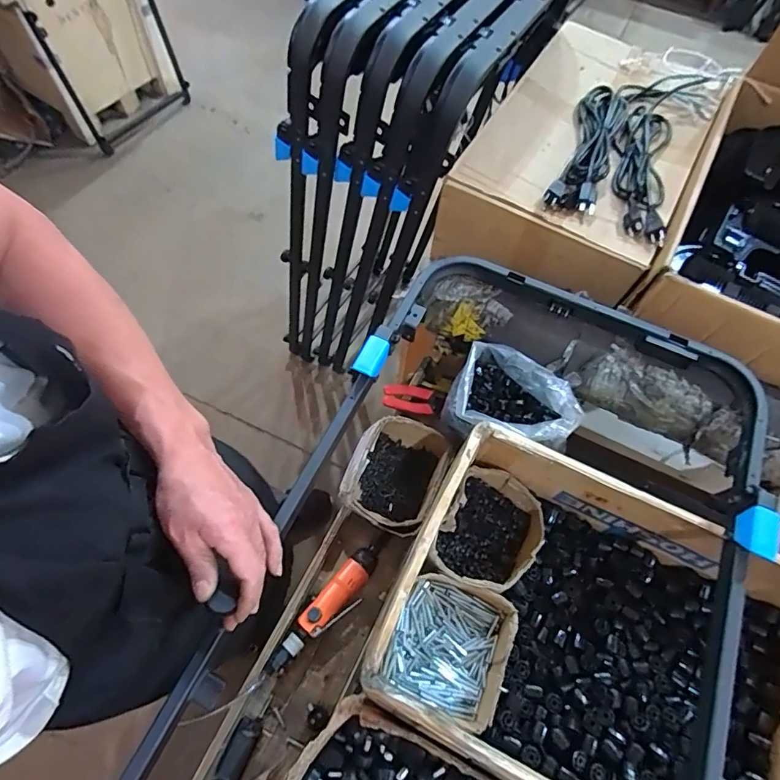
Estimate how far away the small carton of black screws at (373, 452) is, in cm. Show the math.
Edges: (420, 422), (370, 524)
Actual span ≈ 18.0 cm
Apparent span = sqrt((420 - 370)^2 + (524 - 422)^2) = 114 px
Focal length ≈ 490 px
Distance = focal length * actual span / apparent span = 490 * 18.0 / 114 = 77.4 cm
